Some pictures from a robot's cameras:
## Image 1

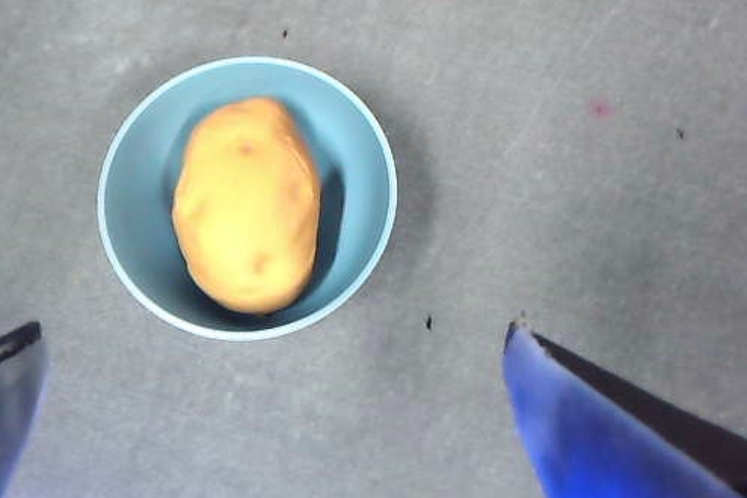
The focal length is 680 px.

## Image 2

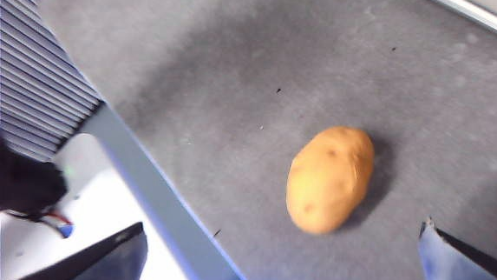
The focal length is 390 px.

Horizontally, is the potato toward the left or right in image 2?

Right.

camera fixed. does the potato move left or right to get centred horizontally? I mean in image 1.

Right.

